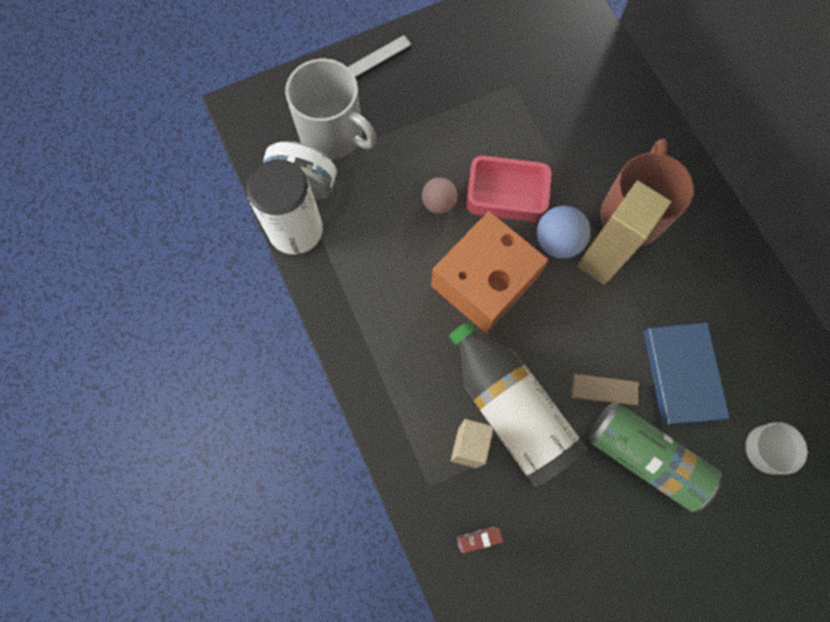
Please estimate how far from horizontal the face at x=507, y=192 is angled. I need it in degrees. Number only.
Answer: 0
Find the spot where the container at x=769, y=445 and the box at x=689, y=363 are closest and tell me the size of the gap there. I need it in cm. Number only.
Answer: 3.3
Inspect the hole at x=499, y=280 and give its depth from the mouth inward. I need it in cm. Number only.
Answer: 2.8
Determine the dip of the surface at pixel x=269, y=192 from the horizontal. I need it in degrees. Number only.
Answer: 0
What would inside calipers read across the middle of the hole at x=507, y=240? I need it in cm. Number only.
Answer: 1.5
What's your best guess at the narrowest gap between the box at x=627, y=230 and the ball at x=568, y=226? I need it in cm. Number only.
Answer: 0.5
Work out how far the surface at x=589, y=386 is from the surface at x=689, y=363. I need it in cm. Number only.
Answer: 11.7
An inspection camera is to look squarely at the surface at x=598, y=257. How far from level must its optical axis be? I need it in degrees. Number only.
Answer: 0
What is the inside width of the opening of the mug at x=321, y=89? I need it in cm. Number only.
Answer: 7.8
